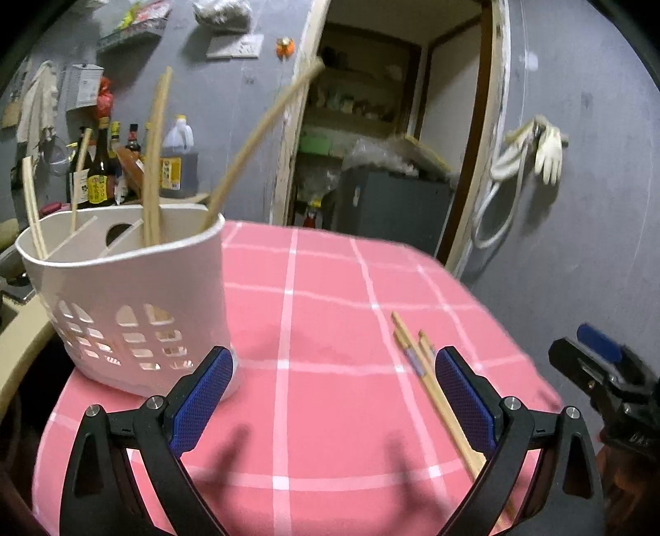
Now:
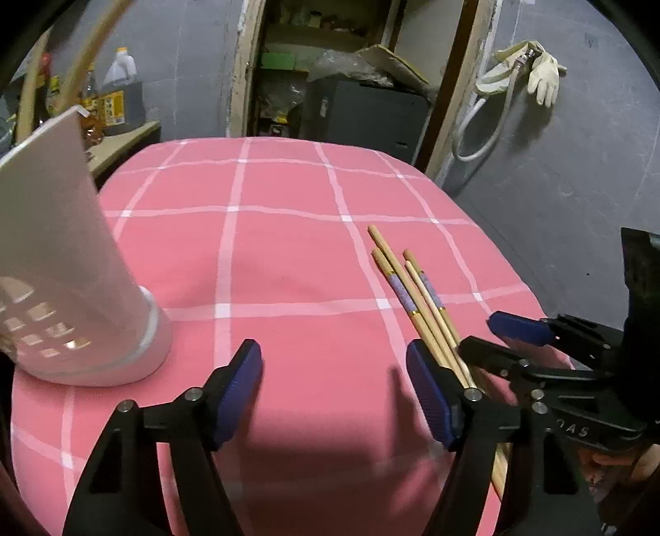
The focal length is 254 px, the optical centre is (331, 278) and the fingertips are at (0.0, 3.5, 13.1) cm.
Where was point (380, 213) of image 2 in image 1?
[402, 302]
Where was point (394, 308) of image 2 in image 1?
[408, 373]
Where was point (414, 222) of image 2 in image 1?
[429, 309]
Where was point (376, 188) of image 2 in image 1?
[400, 281]
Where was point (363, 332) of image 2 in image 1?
[384, 388]
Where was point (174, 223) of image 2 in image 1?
[242, 296]
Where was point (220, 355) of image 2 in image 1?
[279, 395]
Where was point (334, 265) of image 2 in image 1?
[365, 341]
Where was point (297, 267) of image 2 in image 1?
[337, 341]
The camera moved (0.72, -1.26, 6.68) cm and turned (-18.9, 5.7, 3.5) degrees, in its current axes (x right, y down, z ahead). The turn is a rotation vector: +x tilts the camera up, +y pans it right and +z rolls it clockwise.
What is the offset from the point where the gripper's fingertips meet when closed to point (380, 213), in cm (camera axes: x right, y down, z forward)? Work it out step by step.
Same point in image 1: (402, 302)
Lens distortion: small
Without the rotation = (402, 302) rotated by (18.9, -5.7, -3.5) degrees = (375, 214)
Shift in x = 375 - 380 = -5 px, too small to triangulate
Depth ~ 25.5 cm
Right of the camera ~ 5.1 cm
Down from the camera ~ -6.7 cm
From the fingertips = (right, down, depth) - fingertips = (5.1, -6.7, 25.5) - (0.0, 3.5, 13.1) = (5.1, -10.2, 12.4) cm
Is that point where the fingertips would close? no
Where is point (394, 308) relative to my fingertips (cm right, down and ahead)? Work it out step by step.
Same point in image 1: (408, 373)
Lens distortion: too large to triangulate
Depth ~ 17.6 cm
Right of the camera = (x - centre x) * depth / focal length = (394 - 331) * 17.6 / 254 = 4.4 cm
Down from the camera = (y - centre y) * depth / focal length = (308 - 278) * 17.6 / 254 = 2.1 cm
From the fingertips = (right, down, depth) - fingertips = (4.4, 2.1, 17.6) - (0.0, 3.5, 13.1) = (4.4, -1.4, 4.5) cm
Is that point where the fingertips would close? no
